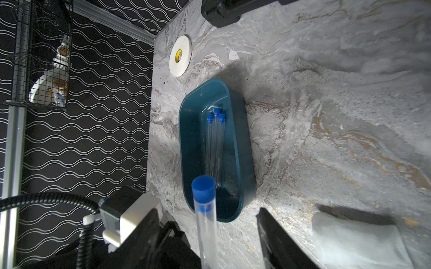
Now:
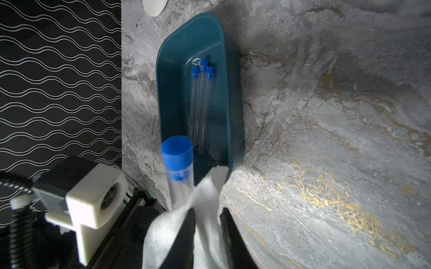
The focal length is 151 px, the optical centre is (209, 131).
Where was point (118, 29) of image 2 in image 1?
[149, 85]
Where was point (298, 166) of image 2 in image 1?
[306, 199]
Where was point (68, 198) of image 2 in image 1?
[121, 219]
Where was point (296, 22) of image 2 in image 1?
[286, 79]
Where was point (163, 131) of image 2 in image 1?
[184, 167]
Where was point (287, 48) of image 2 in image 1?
[282, 98]
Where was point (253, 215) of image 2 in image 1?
hidden
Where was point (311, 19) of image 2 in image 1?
[297, 77]
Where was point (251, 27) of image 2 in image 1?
[253, 83]
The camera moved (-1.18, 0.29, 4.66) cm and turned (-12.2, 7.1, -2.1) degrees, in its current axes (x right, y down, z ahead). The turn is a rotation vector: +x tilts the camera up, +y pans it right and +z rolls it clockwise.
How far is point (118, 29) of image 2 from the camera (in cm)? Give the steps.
Same point in image 1: (149, 85)
Lens distortion: small, but non-square pixels can throw off triangulation
Depth ≈ 59.8 cm
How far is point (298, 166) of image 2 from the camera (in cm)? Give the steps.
Same point in image 1: (306, 199)
Lens distortion: small, but non-square pixels can throw off triangulation
Depth ≈ 20.7 cm
